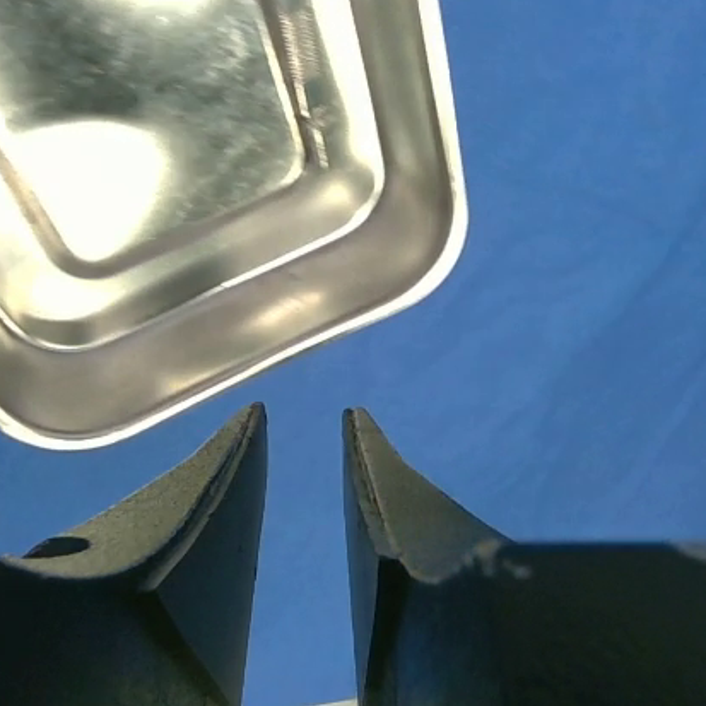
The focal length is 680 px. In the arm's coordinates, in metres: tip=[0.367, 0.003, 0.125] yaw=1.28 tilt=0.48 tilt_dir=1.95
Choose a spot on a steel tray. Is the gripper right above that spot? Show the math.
Steel tray: pixel (134, 161)
Going straight down, the gripper lands at: (201, 228)
Offset right in the picture: about -0.018 m
Offset up in the picture: about 0.027 m
Picture right, in the arm's axes = (cos(yaw), sin(yaw)) = (cos(1.28), sin(1.28)) = (0.287, 0.958)
Picture up, in the arm's axes = (-sin(yaw), cos(yaw)) = (-0.958, 0.287)
Move = offset right * picture right + offset up * picture up = -0.018 * (0.287, 0.958) + 0.027 * (-0.958, 0.287) = (-0.031, -0.009) m
New position = tip + move = (0.367, 0.003) + (-0.031, -0.009) = (0.336, -0.006) m
Length of the move = sqrt((-0.031)^2 + (-0.009)^2) = 0.032 m
Lined up (within 0.02 m)? 0.032 >= 0.02, so no
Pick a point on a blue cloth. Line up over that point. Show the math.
Blue cloth: pixel (650, 332)
Going straight down, the gripper lands at: (201, 228)
Offset right in the picture: about 0.236 m
Offset up in the picture: about -0.102 m
Picture right, in the arm's axes = (cos(yaw), sin(yaw)) = (cos(1.28), sin(1.28)) = (0.287, 0.958)
Picture up, in the arm's axes = (-sin(yaw), cos(yaw)) = (-0.958, 0.287)
Move = offset right * picture right + offset up * picture up = 0.236 * (0.287, 0.958) + (-0.102) * (-0.958, 0.287) = (0.165, 0.197) m
New position = tip + move = (0.367, 0.003) + (0.165, 0.197) = (0.532, 0.200) m
Length of the move = sqrt(0.165^2 + 0.197^2) = 0.257 m
Lined up before moving (within 0.02 m)? 0.257 >= 0.02, so no
